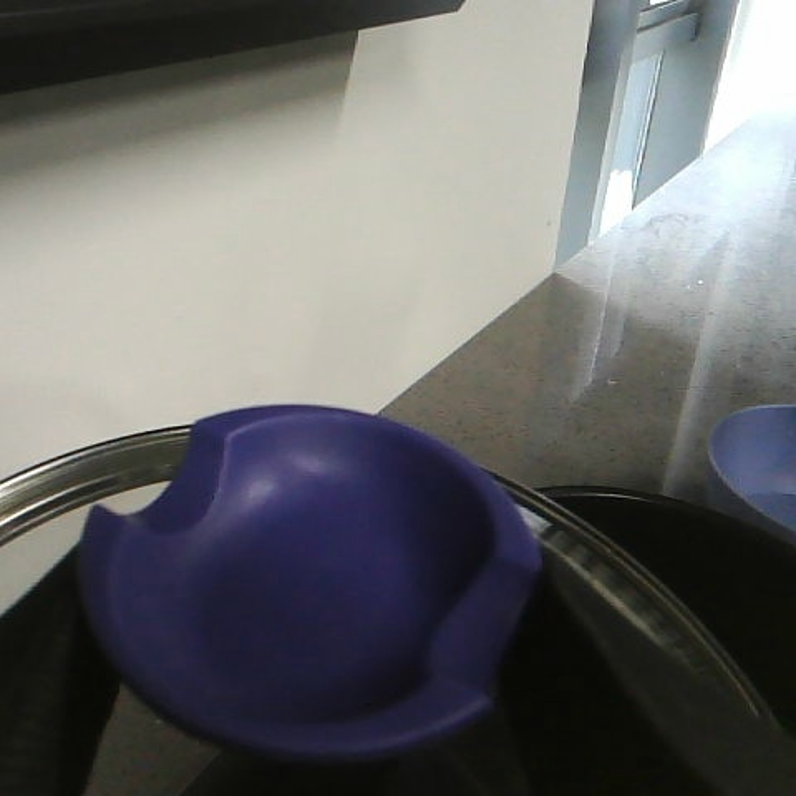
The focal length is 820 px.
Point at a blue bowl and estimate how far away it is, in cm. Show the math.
Location: (315, 596)
Endpoints: (97, 507), (502, 651)
Size in the image = √((502 - 97)² + (651 - 507)²) = 430 px
Actual size ≈ 5.6 cm
Depth = focal length × actual size / size in the image = 820 × 5.6 / 430 = 10.7 cm
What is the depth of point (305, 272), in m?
0.495
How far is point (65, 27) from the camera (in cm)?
24.0
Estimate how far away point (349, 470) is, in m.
0.124
